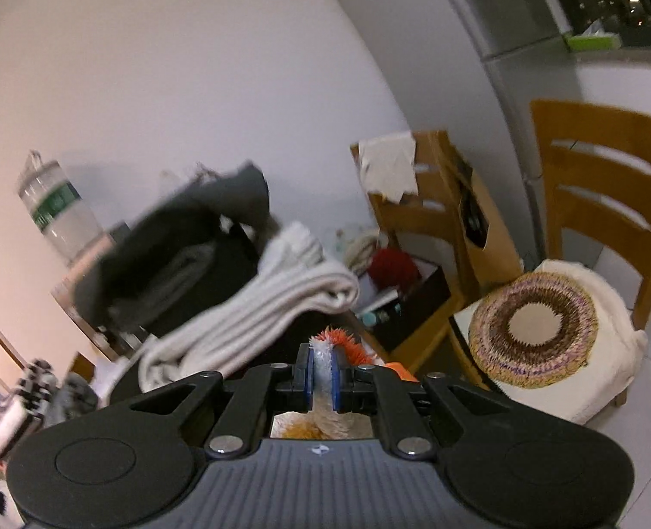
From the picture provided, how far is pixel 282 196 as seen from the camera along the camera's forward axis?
107.3 centimetres

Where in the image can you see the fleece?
(327, 345)

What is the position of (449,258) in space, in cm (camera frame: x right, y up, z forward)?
(40.4, 2.1, 99.7)

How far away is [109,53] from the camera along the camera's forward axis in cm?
70.4

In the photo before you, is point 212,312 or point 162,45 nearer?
point 212,312

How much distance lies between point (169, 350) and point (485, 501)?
0.413 meters

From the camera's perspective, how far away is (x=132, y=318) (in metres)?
0.386

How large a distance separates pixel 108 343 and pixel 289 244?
2.469 ft

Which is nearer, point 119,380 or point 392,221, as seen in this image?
point 119,380

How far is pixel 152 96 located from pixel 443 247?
3.501ft

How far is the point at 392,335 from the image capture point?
0.837 meters

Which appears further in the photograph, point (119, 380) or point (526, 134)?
point (526, 134)

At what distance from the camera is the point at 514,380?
58.2 cm

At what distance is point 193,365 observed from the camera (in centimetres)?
36.8

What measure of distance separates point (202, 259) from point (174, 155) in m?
0.696

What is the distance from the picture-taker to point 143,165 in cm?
87.1

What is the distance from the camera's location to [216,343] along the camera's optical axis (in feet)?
1.240

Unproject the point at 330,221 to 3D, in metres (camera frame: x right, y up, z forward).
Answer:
(0.017, 0.156, 1.163)
